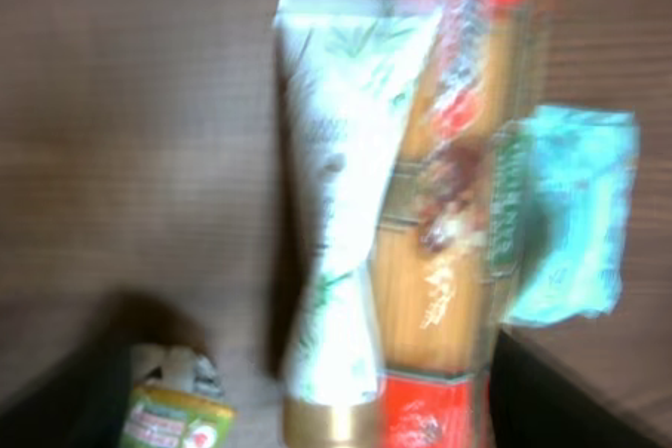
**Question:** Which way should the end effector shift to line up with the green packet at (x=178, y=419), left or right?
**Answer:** left

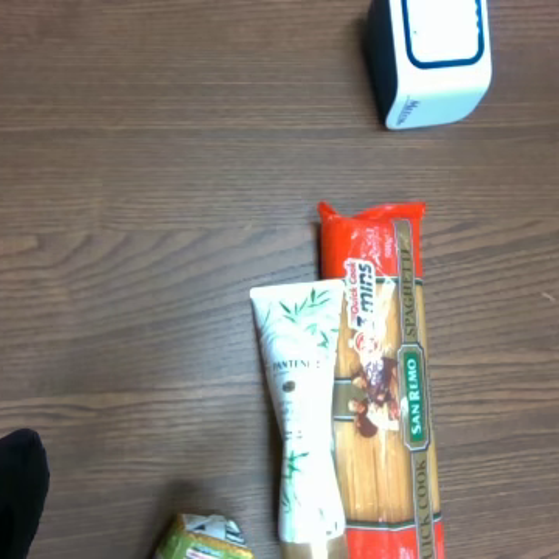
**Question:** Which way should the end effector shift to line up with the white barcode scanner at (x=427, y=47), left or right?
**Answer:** right

